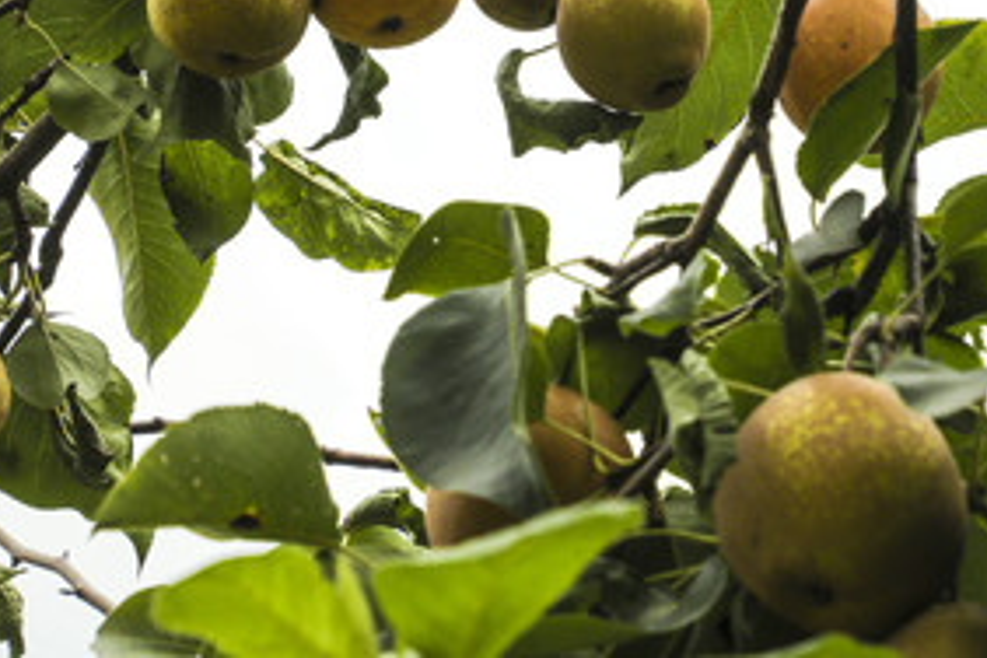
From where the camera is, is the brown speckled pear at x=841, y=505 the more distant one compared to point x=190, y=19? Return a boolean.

False

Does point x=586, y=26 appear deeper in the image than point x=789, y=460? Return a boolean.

True

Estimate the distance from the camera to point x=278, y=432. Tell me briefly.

79.5 centimeters or so.

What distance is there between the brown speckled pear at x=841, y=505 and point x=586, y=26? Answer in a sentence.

The distance is about 43.0 centimeters.

